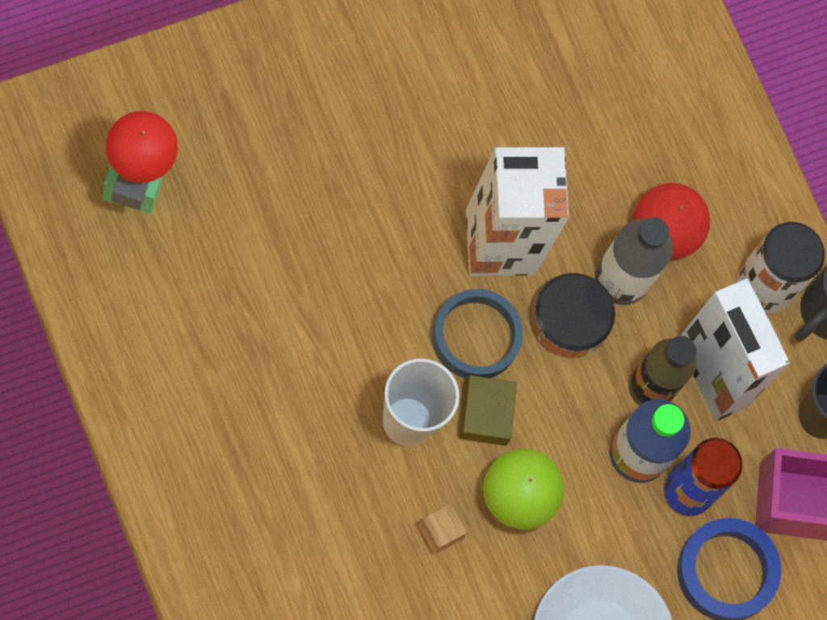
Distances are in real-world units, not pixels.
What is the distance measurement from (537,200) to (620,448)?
282 mm

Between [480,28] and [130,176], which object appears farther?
[480,28]

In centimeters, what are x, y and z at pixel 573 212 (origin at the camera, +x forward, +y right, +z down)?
(315.6, 17.0, -10.4)

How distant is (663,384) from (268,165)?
480mm

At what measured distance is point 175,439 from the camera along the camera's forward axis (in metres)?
3.029

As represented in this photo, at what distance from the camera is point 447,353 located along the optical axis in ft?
10.067

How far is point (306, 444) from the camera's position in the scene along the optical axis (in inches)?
119.93

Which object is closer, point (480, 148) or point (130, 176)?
point (130, 176)

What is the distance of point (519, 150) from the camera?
9.690ft

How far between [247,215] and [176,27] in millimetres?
221

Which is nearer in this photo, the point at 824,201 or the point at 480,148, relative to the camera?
the point at 480,148

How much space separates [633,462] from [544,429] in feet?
0.366

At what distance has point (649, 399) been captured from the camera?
10.076 feet

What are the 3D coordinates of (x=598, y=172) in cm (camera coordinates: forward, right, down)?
(317.3, 19.8, -14.8)

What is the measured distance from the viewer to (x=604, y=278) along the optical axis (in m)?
3.101

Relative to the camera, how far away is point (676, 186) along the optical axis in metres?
3.112

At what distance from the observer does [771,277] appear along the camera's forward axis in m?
3.050
